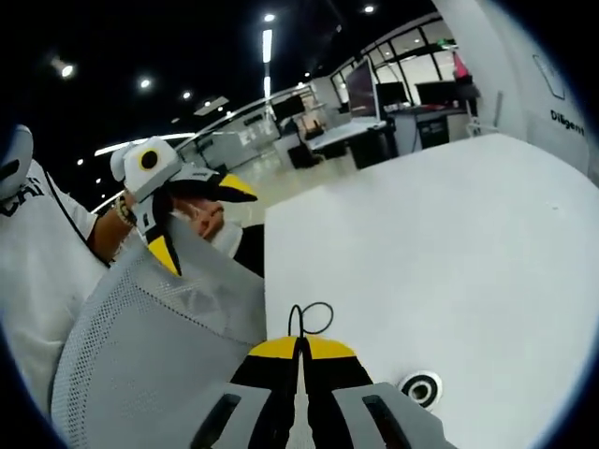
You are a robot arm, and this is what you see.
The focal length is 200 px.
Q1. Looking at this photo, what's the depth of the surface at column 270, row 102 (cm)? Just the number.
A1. 462

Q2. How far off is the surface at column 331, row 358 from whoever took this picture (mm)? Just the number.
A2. 75

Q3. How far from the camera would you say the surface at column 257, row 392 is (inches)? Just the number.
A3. 2

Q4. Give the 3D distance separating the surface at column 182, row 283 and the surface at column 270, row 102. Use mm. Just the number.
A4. 5961

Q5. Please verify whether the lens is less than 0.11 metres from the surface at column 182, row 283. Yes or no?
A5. no

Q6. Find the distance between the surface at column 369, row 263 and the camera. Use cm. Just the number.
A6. 26

